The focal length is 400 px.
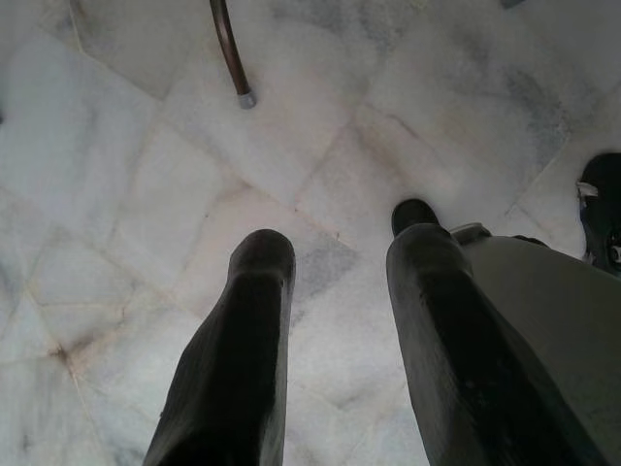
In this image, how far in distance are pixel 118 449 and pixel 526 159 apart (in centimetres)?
80.6

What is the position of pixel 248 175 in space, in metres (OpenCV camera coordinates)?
(-0.099, -0.087, 0.604)

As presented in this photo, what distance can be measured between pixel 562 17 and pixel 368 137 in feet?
0.952

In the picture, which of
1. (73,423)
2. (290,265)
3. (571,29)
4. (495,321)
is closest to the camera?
(495,321)

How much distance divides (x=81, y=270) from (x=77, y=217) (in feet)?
0.288

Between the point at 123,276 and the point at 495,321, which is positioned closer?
the point at 495,321

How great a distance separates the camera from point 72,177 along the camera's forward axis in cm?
64.7

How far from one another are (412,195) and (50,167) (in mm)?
576

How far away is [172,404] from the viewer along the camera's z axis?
6.0 cm

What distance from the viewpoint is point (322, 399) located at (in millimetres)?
636

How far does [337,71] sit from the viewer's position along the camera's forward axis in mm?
570

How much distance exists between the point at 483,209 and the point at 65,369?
0.734 m

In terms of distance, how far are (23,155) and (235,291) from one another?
0.757 m

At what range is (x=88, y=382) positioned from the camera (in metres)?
0.693

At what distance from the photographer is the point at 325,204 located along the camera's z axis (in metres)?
0.594

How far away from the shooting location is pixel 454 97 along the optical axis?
55.4 centimetres

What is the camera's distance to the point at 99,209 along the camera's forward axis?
2.124 ft

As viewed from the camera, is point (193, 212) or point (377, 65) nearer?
point (377, 65)

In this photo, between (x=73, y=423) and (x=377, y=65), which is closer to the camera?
(x=377, y=65)

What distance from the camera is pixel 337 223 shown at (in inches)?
23.46

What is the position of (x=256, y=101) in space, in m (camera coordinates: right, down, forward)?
(-0.086, -0.194, 0.590)

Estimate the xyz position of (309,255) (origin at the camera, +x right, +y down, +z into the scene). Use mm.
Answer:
(-9, 34, 608)

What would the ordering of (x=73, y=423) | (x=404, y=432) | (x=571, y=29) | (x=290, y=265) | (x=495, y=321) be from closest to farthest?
(x=495, y=321), (x=290, y=265), (x=571, y=29), (x=404, y=432), (x=73, y=423)
